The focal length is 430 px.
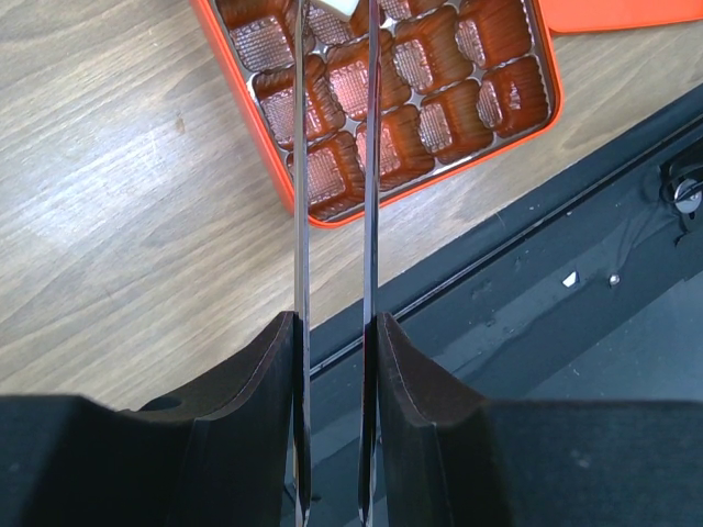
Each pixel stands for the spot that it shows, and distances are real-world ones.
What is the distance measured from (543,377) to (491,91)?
0.799ft

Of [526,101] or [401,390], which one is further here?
[526,101]

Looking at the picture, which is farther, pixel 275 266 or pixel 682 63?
pixel 682 63

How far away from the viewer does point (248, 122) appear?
9.88 inches

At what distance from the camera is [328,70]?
27.1 cm

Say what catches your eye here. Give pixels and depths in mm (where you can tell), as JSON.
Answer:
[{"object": "black rail", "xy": [527, 286], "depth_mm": 359}, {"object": "cream-white chocolate", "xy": [342, 7]}, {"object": "box", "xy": [526, 134], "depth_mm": 270}]

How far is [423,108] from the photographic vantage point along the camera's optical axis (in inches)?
11.70

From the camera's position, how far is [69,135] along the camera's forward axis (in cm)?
25.2

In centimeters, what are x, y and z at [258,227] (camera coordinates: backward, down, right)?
(-29.1, -2.8, -6.5)

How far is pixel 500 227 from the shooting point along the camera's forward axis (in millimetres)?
347

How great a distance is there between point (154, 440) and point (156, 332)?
26.7 centimetres

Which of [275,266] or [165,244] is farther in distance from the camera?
[275,266]

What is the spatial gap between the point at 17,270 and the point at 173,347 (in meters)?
0.102

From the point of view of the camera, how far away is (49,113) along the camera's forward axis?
0.247m

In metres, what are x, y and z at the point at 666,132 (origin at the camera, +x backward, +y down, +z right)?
(-0.371, -0.119, 0.272)

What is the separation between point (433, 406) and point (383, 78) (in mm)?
252

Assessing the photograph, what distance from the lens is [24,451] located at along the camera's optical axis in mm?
32

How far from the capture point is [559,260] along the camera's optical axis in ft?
1.188
